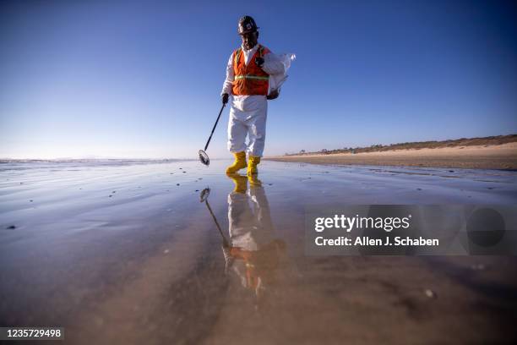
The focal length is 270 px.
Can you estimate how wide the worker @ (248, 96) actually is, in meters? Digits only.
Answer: 0.61
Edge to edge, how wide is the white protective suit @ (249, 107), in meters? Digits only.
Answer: 0.55
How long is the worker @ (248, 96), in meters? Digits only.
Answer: 1.73
